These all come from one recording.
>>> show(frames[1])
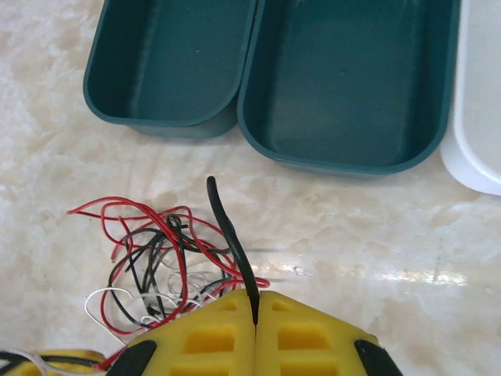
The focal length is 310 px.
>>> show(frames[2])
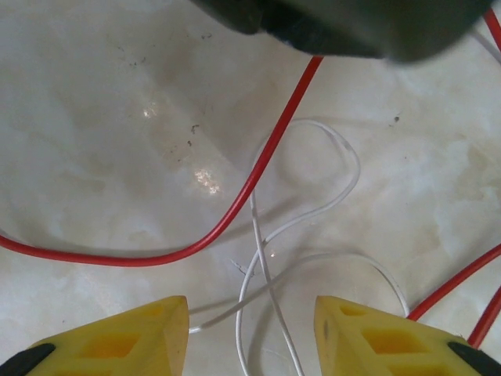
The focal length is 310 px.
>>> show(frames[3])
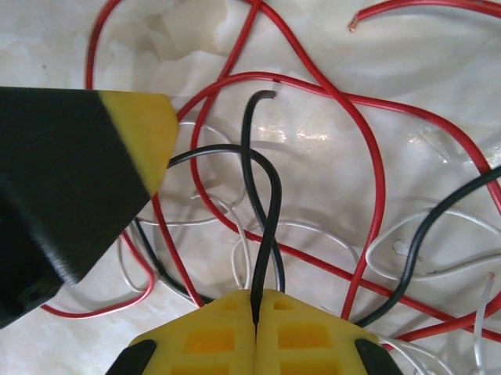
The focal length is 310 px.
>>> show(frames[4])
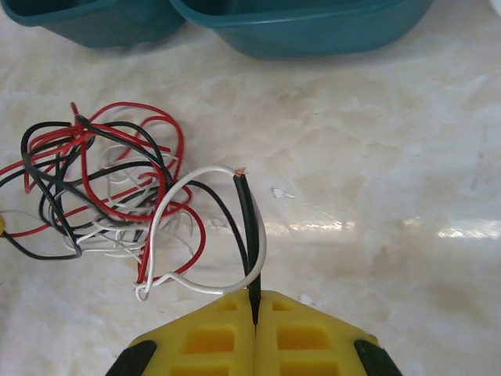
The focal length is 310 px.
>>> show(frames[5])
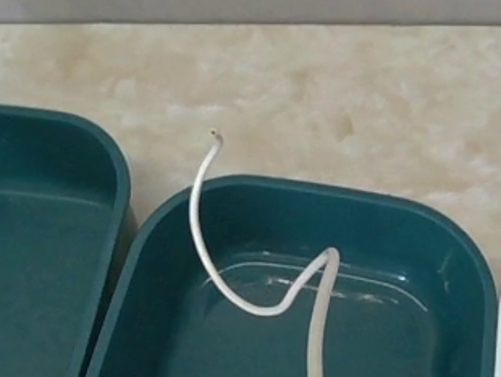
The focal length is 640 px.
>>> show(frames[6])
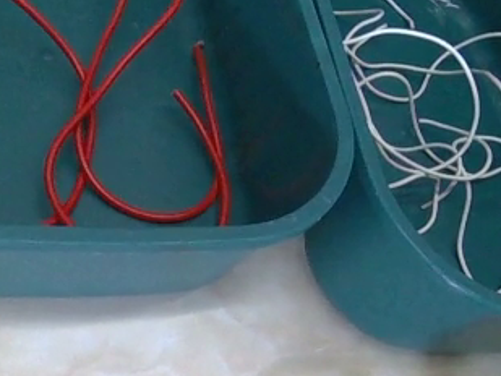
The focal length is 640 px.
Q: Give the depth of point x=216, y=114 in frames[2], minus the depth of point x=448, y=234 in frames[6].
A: -17.9cm
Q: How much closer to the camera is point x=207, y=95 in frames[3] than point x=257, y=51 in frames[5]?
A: 29.7cm
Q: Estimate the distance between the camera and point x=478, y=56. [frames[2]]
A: 12.4cm
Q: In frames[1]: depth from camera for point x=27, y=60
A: 41.8cm
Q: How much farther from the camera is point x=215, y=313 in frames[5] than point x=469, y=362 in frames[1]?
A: 9.2cm
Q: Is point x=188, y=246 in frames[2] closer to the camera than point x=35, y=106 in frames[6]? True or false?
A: true
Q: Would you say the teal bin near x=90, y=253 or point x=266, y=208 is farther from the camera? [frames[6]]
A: point x=266, y=208
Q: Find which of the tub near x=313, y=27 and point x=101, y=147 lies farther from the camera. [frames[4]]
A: point x=101, y=147
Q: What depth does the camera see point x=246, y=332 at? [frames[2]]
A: 11.5cm
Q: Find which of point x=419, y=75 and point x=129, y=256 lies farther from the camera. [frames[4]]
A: point x=129, y=256
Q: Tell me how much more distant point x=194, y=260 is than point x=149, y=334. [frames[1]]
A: 24.2cm
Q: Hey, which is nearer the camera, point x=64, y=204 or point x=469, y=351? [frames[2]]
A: point x=469, y=351
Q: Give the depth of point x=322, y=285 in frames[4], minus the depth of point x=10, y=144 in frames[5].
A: -16.1cm
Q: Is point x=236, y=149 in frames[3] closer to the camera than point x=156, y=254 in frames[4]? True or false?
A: true
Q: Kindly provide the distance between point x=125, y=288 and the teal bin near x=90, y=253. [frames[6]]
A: 4.0cm
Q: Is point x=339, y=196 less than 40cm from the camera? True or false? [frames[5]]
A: true
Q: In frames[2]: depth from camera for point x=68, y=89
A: 11.6cm
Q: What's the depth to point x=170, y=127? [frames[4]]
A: 25.2cm
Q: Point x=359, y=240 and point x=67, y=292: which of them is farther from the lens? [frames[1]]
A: point x=67, y=292
